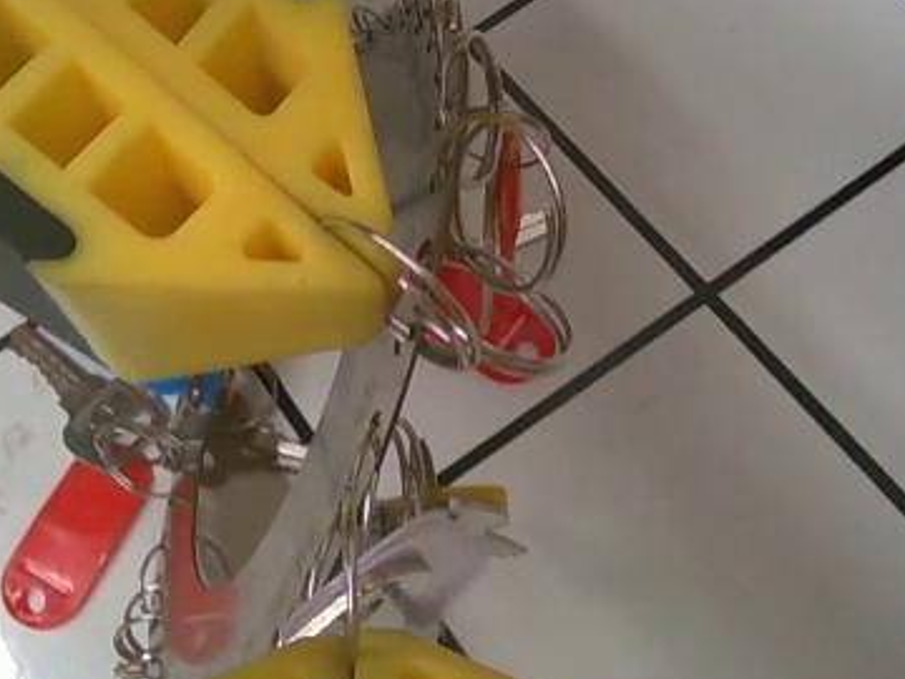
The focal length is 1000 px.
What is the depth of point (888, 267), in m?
0.238
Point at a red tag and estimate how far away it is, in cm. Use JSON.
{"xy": [89, 514], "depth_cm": 24.3}
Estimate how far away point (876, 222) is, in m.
0.242
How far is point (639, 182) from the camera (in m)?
0.257
